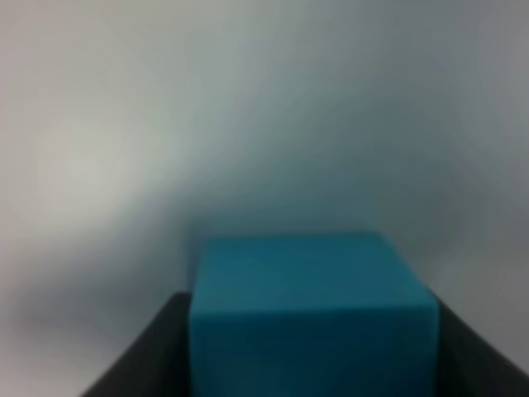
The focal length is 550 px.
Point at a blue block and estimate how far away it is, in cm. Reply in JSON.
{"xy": [298, 316], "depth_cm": 9.5}
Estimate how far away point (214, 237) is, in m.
0.118
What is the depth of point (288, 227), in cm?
11.9
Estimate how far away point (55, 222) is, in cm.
11.4
